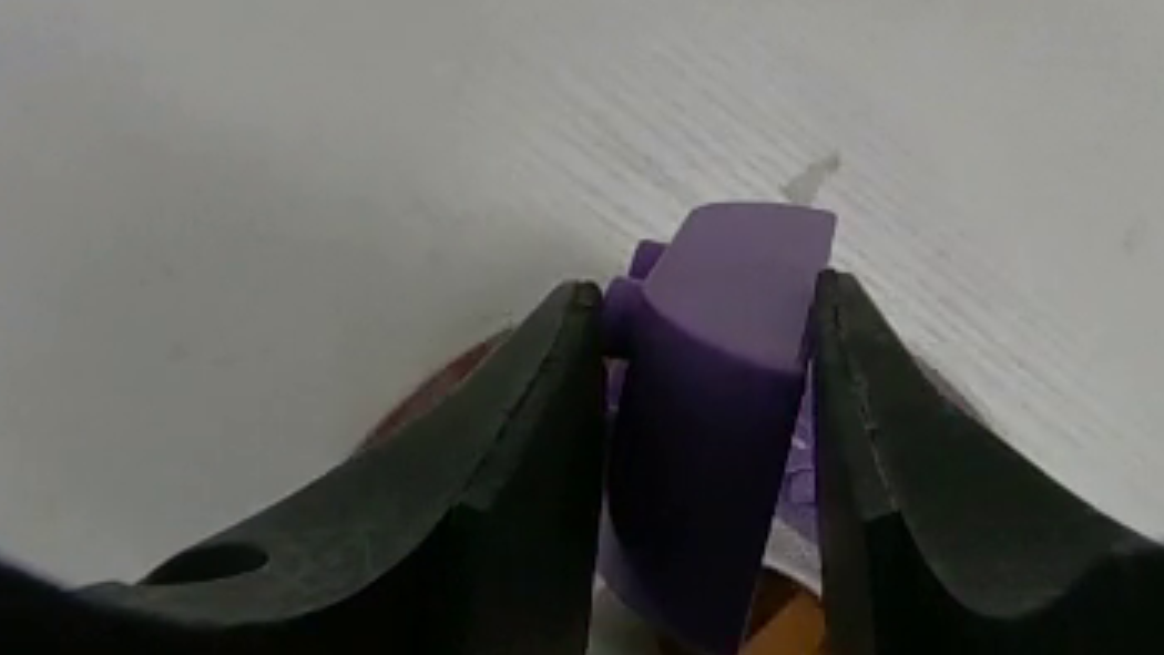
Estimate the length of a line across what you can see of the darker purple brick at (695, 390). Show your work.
Physical size ≈ 5.1 cm
Edge pixels: (652, 620), (730, 205)
Size in pixels = √((730 - 652)² + (620 - 205)²) = 422 px
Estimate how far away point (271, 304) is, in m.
0.317
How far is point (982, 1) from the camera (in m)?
0.353
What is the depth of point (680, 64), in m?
0.339
